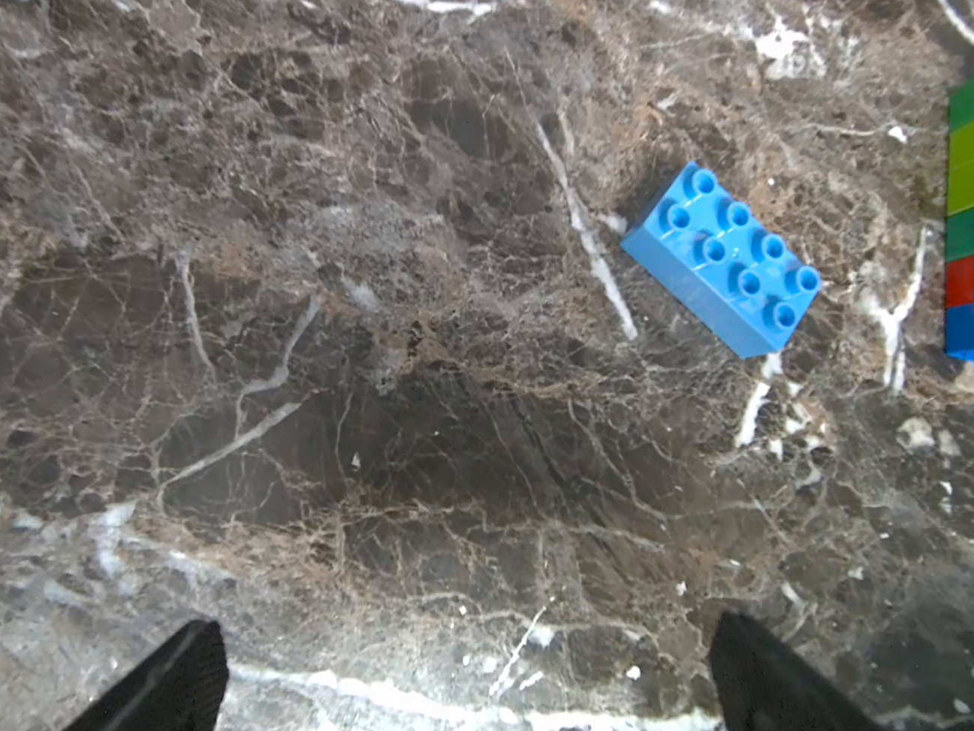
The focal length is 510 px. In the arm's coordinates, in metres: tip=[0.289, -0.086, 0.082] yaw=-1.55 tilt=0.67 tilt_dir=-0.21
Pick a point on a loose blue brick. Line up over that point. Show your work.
Loose blue brick: at (720, 260)
Spot straight below the gripper: (421, 558)
Offset right in the image ≈ 0.099 m
Offset up in the image ≈ 0.092 m
Image right, in the arm's axes = (cos(yaw), sin(yaw)) = (cos(-1.55), sin(-1.55)) = (0.021, -1.000)
Image up, in the arm's axes = (-sin(yaw), cos(yaw)) = (1.000, 0.021)
Move = offset right × image right + offset up × image up = 0.099 × (0.021, -1.000) + 0.092 × (1.000, 0.021) = (0.094, -0.097) m
New position = tip + move = (0.289, -0.086) + (0.094, -0.097) = (0.383, -0.183) m
Distance to move = √(0.094² + (-0.097)²) = 0.135 m
Already lined up (within 0.02 m)? 0.135 ≥ 0.02, so no
